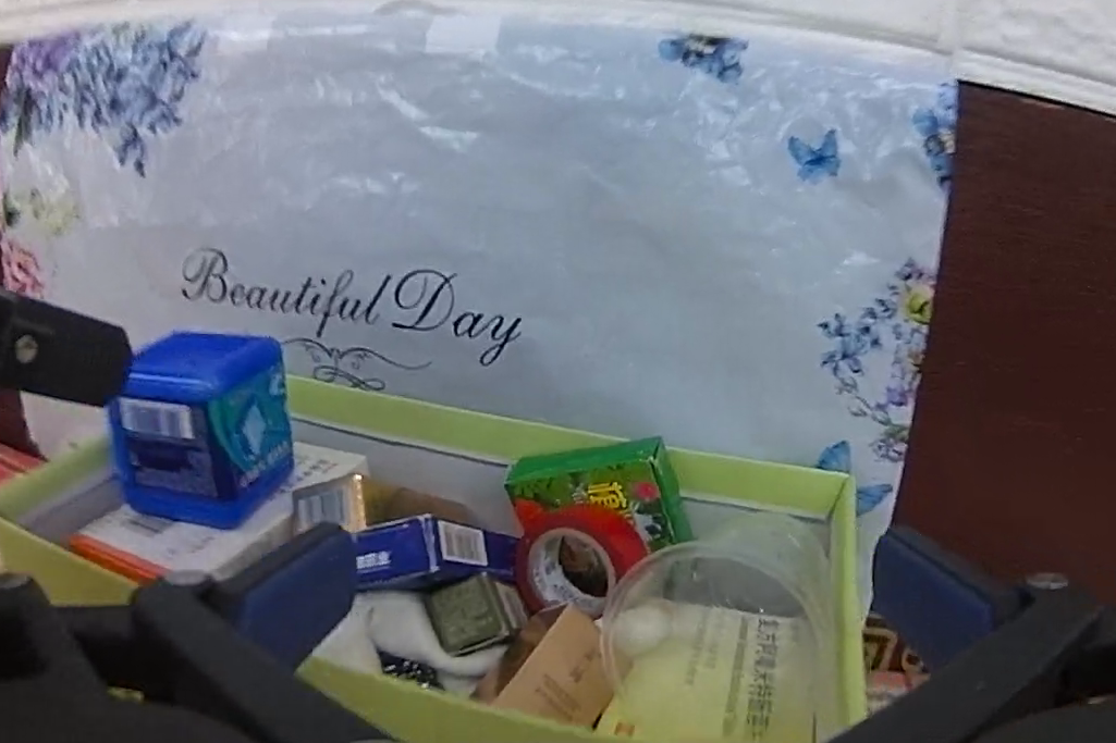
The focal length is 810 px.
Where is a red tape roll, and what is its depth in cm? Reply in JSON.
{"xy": [581, 549], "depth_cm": 29.7}
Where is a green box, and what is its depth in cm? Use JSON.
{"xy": [424, 446], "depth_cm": 33.6}
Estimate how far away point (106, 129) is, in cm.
34.2
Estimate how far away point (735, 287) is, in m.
0.30
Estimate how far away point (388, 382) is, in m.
0.34
